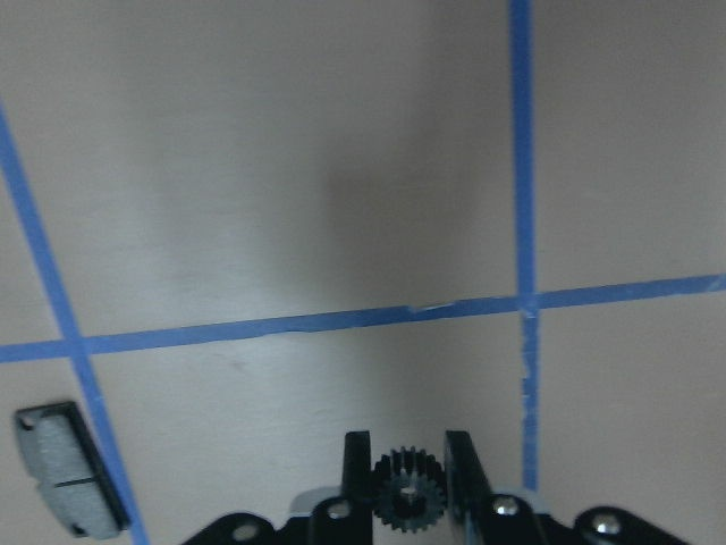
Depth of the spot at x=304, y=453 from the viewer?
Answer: 12.0 inches
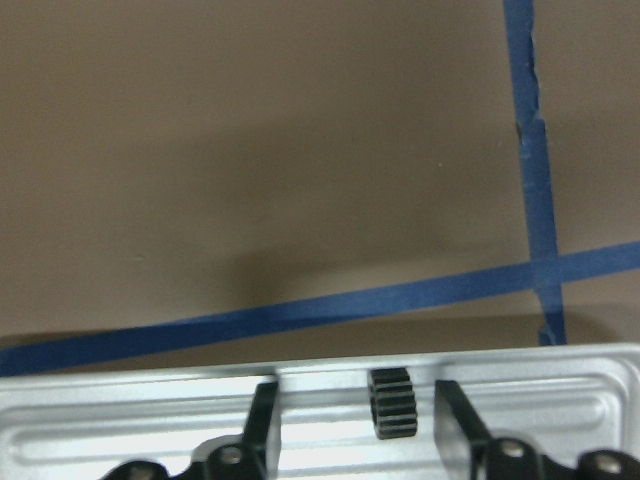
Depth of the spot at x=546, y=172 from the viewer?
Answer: 6.2 inches
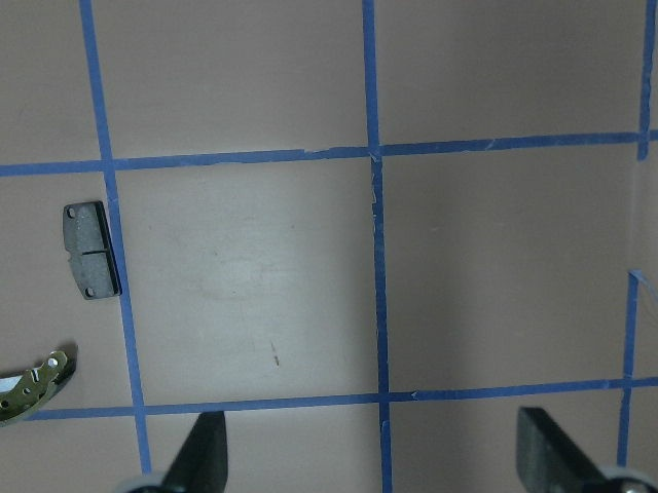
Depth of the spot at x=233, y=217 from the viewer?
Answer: 17.2 inches
